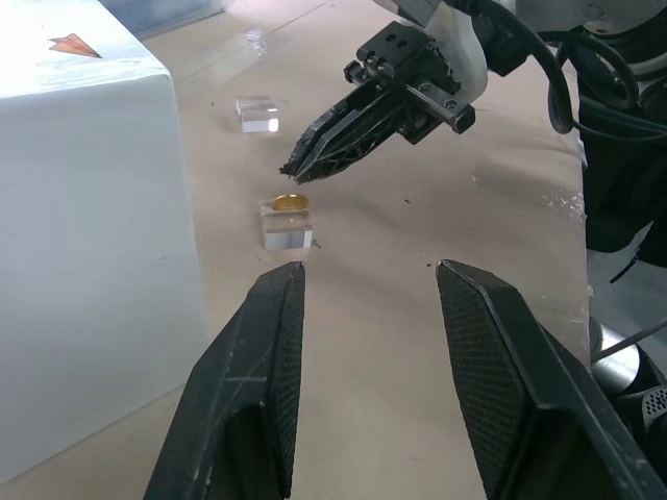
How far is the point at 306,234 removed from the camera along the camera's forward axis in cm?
24.8

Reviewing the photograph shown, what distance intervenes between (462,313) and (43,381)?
13.5cm

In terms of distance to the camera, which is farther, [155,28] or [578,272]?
[155,28]

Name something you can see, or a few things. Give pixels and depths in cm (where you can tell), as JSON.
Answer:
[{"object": "small clear plastic block", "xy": [288, 226]}, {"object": "tiny shiny gold coin", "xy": [292, 200], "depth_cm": 24.7}]

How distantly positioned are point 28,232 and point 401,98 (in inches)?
7.75

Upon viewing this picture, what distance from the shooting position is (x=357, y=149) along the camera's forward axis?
0.804 feet

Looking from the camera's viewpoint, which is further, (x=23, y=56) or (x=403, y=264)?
(x=403, y=264)

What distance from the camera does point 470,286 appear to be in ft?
0.263

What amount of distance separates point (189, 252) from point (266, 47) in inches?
15.87

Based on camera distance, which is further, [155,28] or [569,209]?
[155,28]

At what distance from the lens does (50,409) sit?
145 millimetres

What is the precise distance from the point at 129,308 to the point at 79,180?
54 mm

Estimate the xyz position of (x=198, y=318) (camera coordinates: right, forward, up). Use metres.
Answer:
(-0.054, 0.164, -0.026)

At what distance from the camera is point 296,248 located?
250 mm

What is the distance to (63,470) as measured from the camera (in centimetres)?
14.9

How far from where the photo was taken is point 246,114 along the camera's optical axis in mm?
333

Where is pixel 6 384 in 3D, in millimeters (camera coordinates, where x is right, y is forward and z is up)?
(-101, 125, -41)

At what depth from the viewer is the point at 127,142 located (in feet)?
0.334
